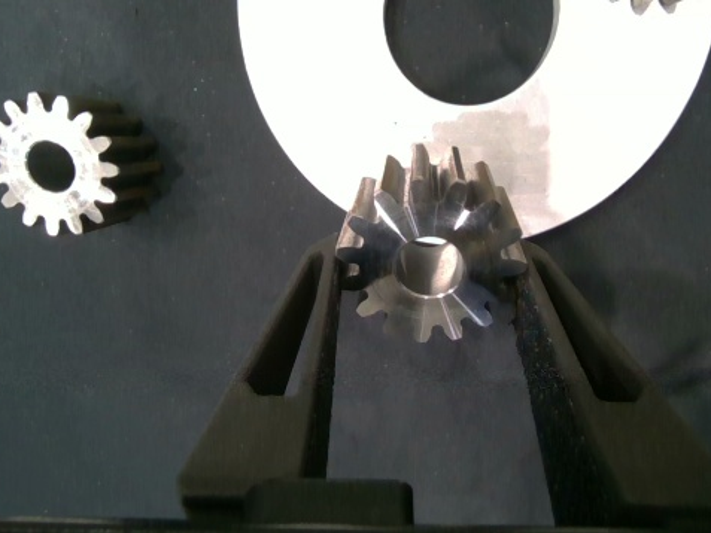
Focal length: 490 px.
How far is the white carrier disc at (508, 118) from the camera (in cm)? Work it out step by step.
Physical size ≈ 12.8 cm
Edges: (264, 118), (678, 118)
Apparent size = 678 - 264 = 414 px
Depth = focal length * physical size / apparent size = 490 * 12.8 / 414 = 15.1 cm
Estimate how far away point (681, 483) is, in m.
0.064
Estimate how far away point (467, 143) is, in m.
0.151
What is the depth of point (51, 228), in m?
0.148
